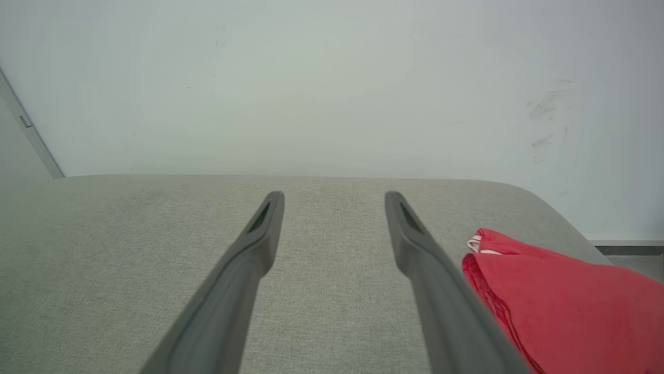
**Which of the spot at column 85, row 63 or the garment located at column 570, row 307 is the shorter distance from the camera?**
I'd say the garment located at column 570, row 307.

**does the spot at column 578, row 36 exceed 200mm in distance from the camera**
Yep

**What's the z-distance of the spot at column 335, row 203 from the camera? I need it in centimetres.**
Depth: 41.8cm.

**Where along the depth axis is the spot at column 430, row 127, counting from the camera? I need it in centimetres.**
Approximately 60.4cm.

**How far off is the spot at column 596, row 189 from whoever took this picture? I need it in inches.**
I'd say 25.0in.

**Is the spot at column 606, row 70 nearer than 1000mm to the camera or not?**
Yep

